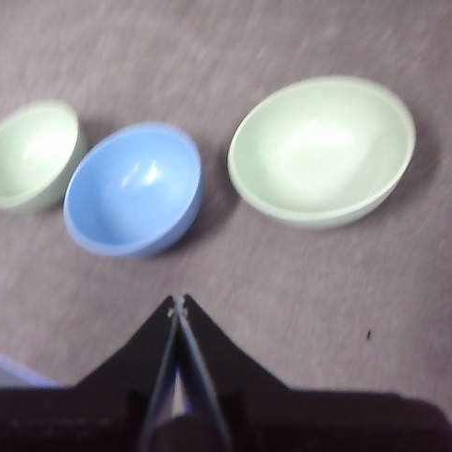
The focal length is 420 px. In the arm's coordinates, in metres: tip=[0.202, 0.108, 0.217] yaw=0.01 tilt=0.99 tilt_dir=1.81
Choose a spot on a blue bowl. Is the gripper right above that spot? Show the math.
Blue bowl: pixel (136, 188)
Going straight down, the gripper lands at: (274, 419)
Gap right in the picture ~ -0.115 m
Gap up in the picture ~ 0.221 m
Picture right, in the arm's axes = (cos(yaw), sin(yaw)) = (cos(0.01), sin(0.01)) = (1.000, 0.010)
Picture up, in the arm's axes = (-sin(yaw), cos(yaw)) = (-0.010, 1.000)
Move = gap right * picture right + gap up * picture up = -0.115 * (1.000, 0.010) + 0.221 * (-0.010, 1.000) = (-0.117, 0.220) m
New position = tip + move = (0.202, 0.108) + (-0.117, 0.220) = (0.085, 0.328) m
Length of the move = sqrt((-0.117)**2 + 0.220**2) = 0.249 m
Lined up (within 0.02 m)? 0.249 >= 0.02, so no
